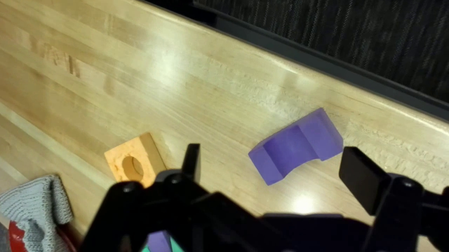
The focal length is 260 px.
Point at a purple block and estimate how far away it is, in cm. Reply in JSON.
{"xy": [307, 141], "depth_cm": 23.6}
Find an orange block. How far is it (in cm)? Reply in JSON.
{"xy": [134, 160], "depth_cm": 37.2}
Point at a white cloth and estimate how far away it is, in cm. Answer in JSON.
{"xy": [35, 205], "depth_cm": 44.7}
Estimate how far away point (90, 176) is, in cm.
42.5
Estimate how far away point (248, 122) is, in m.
0.283
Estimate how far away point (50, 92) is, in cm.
41.9
